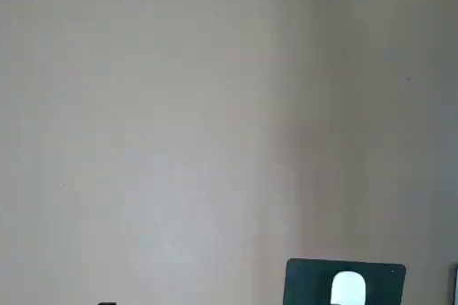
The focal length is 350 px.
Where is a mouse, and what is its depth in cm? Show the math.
Location: (347, 293)
Opposite edges: (331, 297), (365, 300)
Size in pixels = sqrt((365 - 331)^2 + (300 - 297)^2) = 34 px
Physical size: about 5.8 cm
Depth = focal length * physical size / size in pixels = 350 * 5.8 / 34 = 59.7 cm
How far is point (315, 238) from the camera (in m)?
0.591
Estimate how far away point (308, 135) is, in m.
0.561
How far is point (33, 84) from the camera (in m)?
0.551
